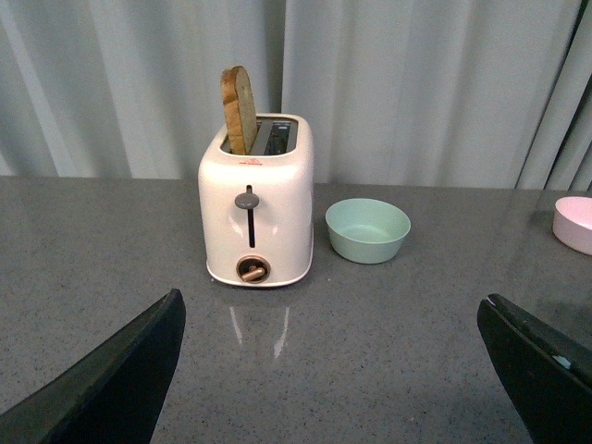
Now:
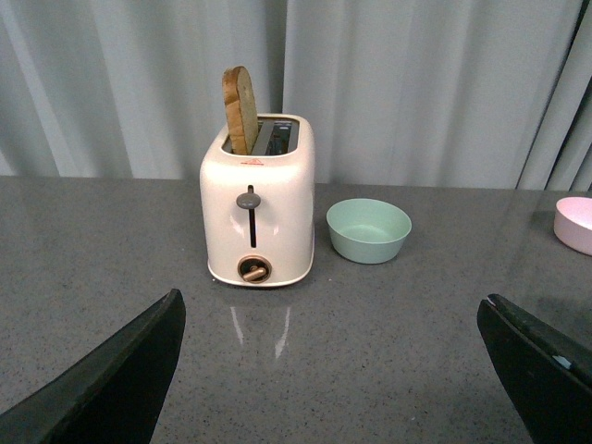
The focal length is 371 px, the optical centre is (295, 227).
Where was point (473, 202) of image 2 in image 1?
[472, 201]
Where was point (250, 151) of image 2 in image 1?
[248, 151]
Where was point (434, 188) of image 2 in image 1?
[433, 187]
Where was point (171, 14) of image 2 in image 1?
[170, 14]
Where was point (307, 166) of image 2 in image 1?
[306, 166]
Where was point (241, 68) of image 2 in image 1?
[240, 68]
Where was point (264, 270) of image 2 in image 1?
[262, 270]
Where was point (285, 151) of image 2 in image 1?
[284, 151]
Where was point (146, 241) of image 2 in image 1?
[145, 242]
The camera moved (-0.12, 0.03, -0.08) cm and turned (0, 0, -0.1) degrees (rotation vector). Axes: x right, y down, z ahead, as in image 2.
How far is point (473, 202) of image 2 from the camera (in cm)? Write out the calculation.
Same point in image 1: (472, 201)
Lens distortion: small
Corrected for the turn = (472, 201) rotated by (0, 0, 0.1) degrees = (472, 201)
Disparity in x = 472 - 473 = -1 px, too small to triangulate
Depth ≈ 68.3 cm
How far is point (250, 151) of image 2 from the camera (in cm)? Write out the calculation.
Same point in image 1: (248, 151)
Lens distortion: small
Corrected for the turn = (248, 151) rotated by (0, 0, 0.1) degrees = (248, 151)
Disparity in x = 248 - 250 = -2 px, too small to triangulate
Depth ≈ 44.7 cm
